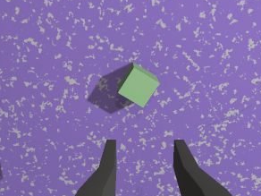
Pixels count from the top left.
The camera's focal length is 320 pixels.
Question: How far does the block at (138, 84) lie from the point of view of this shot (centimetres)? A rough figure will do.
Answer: roughly 26 cm

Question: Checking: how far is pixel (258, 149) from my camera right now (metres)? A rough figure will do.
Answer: roughly 0.31 m

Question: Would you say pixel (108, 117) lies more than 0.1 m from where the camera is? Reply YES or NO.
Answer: YES

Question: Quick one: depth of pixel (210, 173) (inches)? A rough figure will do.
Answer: roughly 12 in

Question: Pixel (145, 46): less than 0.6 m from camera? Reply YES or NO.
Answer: YES

